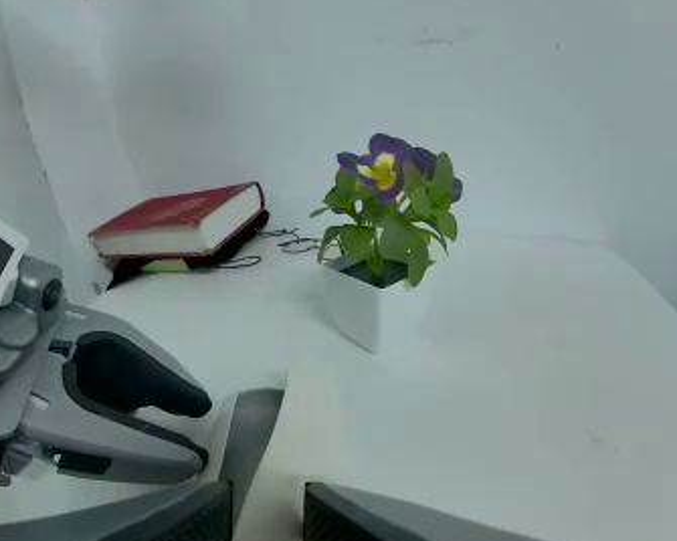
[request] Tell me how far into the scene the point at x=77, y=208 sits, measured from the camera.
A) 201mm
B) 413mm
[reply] B)
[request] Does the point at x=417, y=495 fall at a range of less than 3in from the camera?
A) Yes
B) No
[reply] B)
